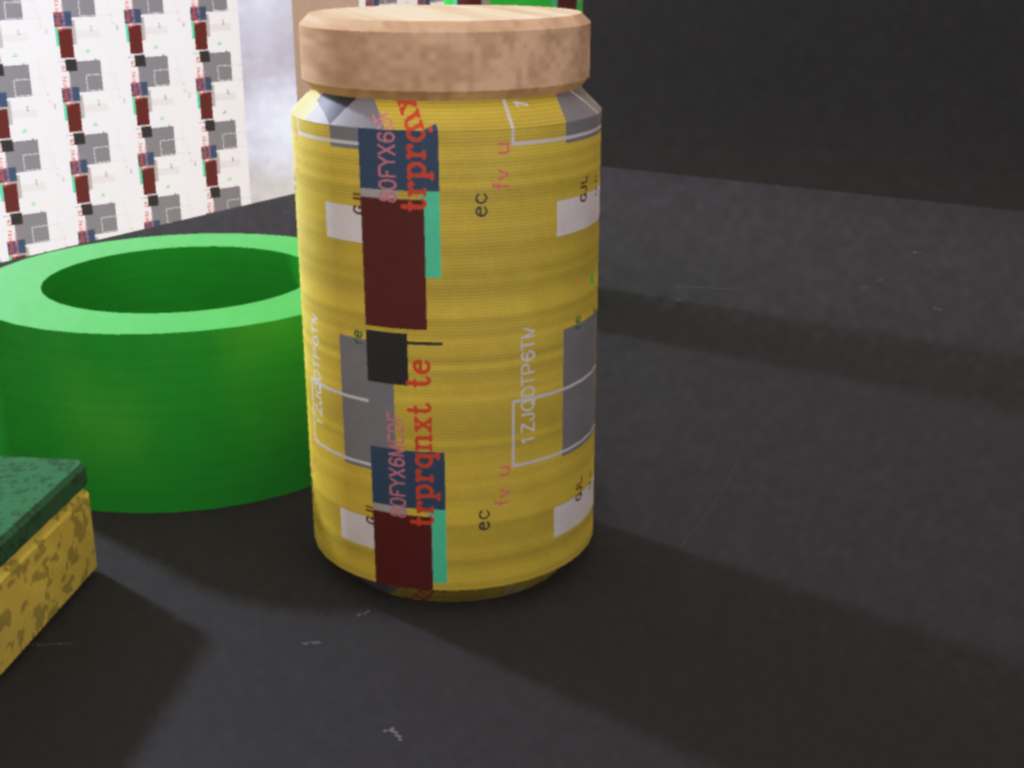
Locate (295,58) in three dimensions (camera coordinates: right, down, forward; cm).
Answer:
(-35.3, -53.1, 212.8)

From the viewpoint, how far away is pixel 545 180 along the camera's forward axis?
0.261m

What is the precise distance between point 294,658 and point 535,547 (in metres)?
0.057

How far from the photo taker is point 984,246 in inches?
24.24

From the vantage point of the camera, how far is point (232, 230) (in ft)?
2.136

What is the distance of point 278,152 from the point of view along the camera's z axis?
220.3cm

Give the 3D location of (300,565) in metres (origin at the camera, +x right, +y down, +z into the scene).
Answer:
(-0.050, 0.043, 0.308)

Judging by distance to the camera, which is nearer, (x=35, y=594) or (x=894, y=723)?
(x=894, y=723)

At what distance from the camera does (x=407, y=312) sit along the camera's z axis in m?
0.263

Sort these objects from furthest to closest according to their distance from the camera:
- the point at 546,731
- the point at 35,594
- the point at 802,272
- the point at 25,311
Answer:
1. the point at 802,272
2. the point at 25,311
3. the point at 35,594
4. the point at 546,731

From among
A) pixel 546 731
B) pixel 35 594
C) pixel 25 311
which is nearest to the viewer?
pixel 546 731

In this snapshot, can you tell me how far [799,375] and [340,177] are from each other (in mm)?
224

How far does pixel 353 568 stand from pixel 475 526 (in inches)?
1.24

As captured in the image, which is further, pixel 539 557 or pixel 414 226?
pixel 539 557

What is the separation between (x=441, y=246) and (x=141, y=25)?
3.259 meters

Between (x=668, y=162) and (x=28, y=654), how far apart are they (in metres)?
0.652

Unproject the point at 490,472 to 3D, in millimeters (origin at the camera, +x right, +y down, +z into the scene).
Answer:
(-5, 19, 275)

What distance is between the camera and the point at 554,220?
0.265 meters

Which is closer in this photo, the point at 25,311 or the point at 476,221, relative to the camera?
the point at 476,221

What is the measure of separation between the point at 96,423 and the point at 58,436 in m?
0.012

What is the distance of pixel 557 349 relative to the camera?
0.903 ft

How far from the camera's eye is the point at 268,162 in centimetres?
222.3

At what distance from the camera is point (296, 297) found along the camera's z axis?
0.351 metres
